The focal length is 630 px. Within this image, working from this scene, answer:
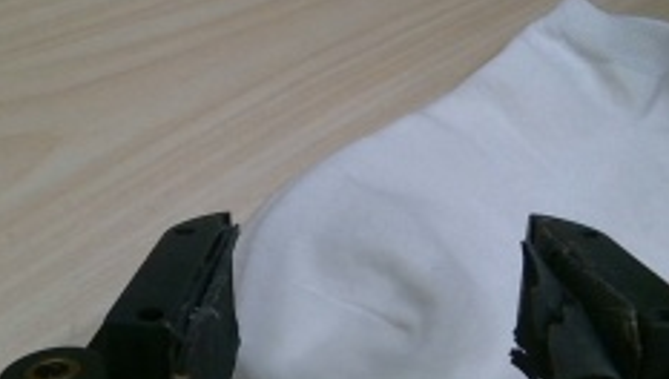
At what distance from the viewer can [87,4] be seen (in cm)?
19.4

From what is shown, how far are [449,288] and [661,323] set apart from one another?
2.31 inches

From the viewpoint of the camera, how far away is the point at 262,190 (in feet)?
0.54

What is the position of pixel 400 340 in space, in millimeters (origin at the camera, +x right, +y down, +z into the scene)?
(12, 28, 116)

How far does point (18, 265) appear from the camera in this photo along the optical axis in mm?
138

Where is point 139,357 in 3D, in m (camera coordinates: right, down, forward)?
(-0.021, 0.018, 0.067)

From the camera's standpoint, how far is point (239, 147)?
0.17 metres

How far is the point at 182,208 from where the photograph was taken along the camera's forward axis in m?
0.15

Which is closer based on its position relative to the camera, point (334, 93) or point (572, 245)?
point (572, 245)

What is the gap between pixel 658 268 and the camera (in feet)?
0.54

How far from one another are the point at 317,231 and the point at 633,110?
0.13 meters

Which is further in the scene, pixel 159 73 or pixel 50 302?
pixel 159 73

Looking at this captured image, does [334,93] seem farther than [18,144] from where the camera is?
Yes

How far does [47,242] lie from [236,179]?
49mm

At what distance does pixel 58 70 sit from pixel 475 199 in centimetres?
11.9

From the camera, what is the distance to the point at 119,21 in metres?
0.19

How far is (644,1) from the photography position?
0.26 metres

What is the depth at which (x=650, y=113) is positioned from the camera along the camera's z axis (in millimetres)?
200

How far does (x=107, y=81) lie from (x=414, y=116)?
8.7cm

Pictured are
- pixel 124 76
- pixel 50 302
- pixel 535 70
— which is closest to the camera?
pixel 50 302

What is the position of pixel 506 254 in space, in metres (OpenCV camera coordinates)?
(0.041, 0.015, 0.147)

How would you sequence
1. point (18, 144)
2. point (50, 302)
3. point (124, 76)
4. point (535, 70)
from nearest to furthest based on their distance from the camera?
point (50, 302), point (18, 144), point (124, 76), point (535, 70)
